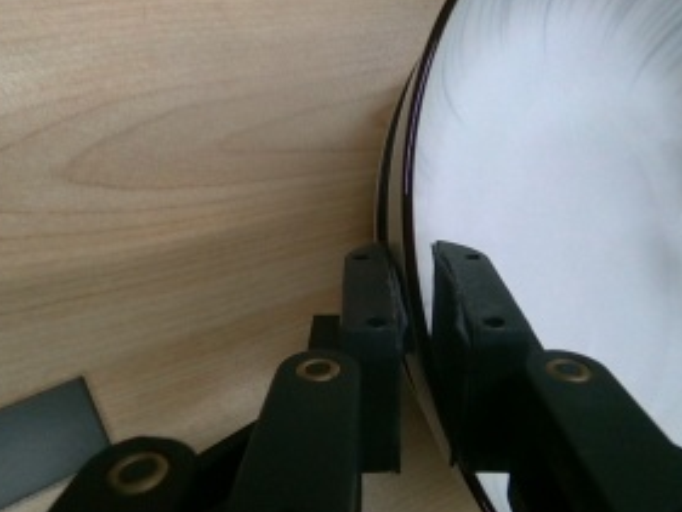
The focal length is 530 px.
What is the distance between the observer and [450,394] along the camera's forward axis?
8.5 cm

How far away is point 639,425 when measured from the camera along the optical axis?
0.059 metres

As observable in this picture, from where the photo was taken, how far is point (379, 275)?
0.096 metres

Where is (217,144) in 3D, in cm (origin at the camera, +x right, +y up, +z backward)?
(-3.7, 3.3, -15.8)

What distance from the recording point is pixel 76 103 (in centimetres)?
14.0

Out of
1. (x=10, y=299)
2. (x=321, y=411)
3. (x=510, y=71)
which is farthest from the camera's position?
(x=510, y=71)

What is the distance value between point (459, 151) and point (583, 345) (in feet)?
0.264

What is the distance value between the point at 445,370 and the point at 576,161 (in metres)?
0.125

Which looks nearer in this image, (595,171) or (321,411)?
(321,411)

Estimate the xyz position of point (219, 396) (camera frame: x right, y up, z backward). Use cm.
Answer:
(-3.4, -3.9, -14.8)

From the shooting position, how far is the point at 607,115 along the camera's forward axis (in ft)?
0.603

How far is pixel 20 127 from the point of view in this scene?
133mm

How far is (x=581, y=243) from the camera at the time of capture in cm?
18.1

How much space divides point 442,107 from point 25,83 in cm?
11.3

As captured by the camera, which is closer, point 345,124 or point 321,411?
point 321,411

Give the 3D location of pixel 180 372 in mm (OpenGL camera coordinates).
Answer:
(-43, -31, -144)

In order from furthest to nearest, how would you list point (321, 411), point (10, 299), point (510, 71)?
1. point (510, 71)
2. point (10, 299)
3. point (321, 411)

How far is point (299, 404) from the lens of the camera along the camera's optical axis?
0.207ft

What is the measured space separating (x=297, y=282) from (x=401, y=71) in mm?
92

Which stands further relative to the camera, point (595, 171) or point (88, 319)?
point (595, 171)

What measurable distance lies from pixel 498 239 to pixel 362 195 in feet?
0.157

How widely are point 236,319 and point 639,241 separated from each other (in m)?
0.145

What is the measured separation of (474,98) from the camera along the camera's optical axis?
0.533ft
